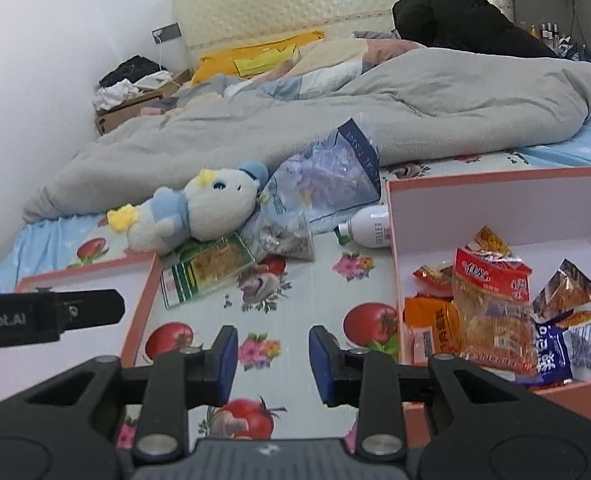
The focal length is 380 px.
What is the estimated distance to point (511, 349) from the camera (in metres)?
0.309

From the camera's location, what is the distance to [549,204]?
0.430 m

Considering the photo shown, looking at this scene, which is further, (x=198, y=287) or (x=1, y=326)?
(x=198, y=287)

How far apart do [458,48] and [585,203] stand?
85.3 cm

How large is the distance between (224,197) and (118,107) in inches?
59.94

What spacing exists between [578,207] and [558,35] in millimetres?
1923

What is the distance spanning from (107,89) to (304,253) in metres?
1.721

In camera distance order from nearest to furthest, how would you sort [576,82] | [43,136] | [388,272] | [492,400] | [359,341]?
1. [492,400]
2. [359,341]
3. [388,272]
4. [576,82]
5. [43,136]

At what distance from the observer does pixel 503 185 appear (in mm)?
431

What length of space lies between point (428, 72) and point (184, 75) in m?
1.571

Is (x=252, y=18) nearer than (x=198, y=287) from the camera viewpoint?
No

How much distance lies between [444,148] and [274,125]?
1.205 feet

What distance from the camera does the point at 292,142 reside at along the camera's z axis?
2.295 feet

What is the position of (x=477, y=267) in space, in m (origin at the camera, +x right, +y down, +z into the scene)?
(0.214, 0.032, 0.412)

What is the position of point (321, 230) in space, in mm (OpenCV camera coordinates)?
(41, -15, 590)

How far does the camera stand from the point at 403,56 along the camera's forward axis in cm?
87.9

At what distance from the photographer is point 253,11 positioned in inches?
67.62

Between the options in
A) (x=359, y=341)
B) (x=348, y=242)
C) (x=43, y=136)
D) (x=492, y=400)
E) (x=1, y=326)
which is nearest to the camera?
(x=492, y=400)

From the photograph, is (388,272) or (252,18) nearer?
(388,272)

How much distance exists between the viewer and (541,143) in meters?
0.657

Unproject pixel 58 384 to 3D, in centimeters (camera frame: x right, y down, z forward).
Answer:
(-5.2, 3.2, 6.9)

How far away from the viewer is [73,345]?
1.573 ft

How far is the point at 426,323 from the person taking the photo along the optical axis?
366 mm
